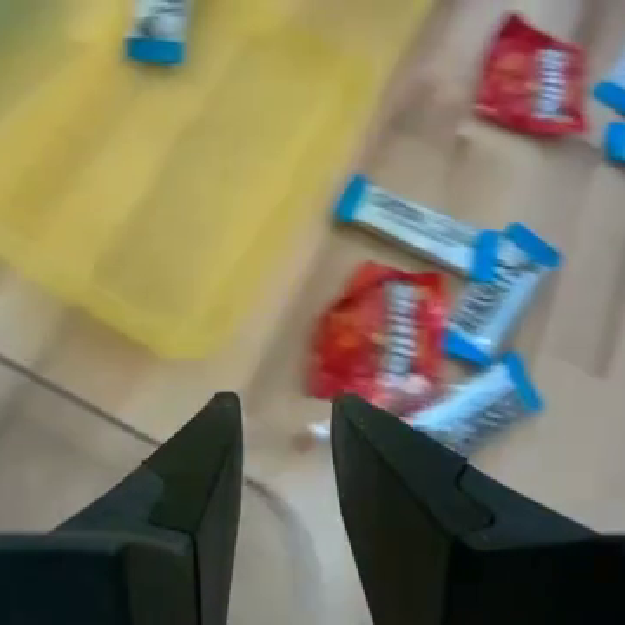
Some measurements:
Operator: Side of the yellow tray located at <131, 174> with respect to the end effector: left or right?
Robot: Left.
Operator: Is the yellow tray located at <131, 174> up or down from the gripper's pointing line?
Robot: Go up.
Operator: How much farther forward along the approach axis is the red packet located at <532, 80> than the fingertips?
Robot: 302 mm along the approach axis.
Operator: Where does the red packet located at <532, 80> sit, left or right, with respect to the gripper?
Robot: Should be right.
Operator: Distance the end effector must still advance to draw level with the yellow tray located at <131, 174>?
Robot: Approx. 222 mm.
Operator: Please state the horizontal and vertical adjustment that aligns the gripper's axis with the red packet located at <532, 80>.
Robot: Shift 183 mm to the right and 77 mm up.
